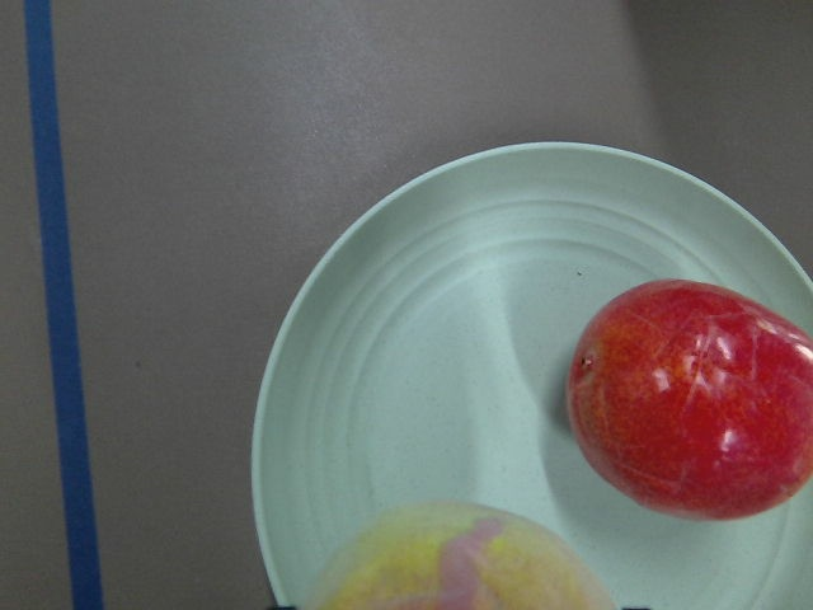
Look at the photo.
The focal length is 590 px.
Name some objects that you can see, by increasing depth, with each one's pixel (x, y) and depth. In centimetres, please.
- blue tape strip: [65, 357], 22.3 cm
- light green plate: [427, 353], 23.4 cm

